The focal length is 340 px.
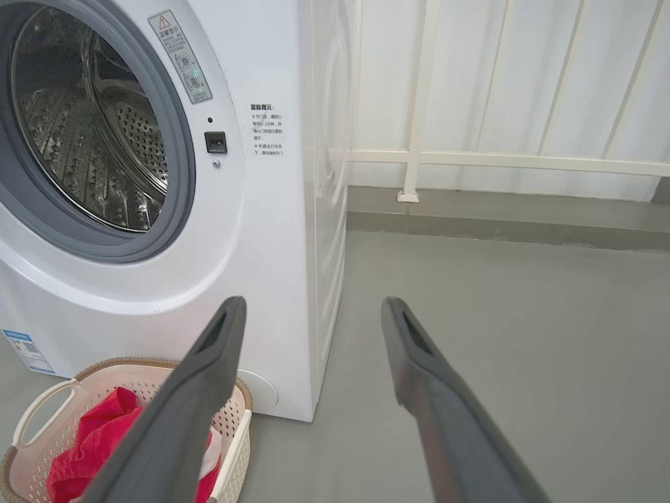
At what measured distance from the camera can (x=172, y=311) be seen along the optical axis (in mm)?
473

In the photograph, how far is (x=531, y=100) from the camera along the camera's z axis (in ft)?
3.843

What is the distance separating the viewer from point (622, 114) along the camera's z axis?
1091 millimetres

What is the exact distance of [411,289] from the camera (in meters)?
0.963

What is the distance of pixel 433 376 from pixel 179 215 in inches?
16.08

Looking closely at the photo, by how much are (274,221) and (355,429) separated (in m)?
0.413

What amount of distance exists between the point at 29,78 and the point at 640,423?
1.193 metres

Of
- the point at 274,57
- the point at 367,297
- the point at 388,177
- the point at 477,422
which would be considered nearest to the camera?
the point at 477,422

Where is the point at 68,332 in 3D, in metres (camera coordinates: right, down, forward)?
(-0.461, 0.138, 0.538)

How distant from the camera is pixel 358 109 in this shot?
125.9 cm

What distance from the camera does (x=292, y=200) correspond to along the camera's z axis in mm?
371

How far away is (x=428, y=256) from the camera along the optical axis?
1128mm

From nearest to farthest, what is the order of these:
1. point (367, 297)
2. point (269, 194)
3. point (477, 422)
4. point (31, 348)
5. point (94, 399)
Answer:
1. point (477, 422)
2. point (269, 194)
3. point (94, 399)
4. point (31, 348)
5. point (367, 297)

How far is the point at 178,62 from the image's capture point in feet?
1.107

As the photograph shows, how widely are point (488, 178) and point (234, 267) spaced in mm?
1232

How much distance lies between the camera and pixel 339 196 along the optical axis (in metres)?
0.676

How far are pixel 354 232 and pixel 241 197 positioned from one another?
2.980ft

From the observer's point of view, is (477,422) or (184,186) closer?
(477,422)

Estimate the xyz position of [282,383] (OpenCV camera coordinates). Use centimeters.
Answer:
(-8.4, 20.9, 52.0)

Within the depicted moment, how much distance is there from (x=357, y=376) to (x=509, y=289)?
1.749 ft

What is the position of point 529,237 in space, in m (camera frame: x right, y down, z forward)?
(0.636, -0.044, 1.191)

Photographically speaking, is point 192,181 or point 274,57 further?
point 192,181
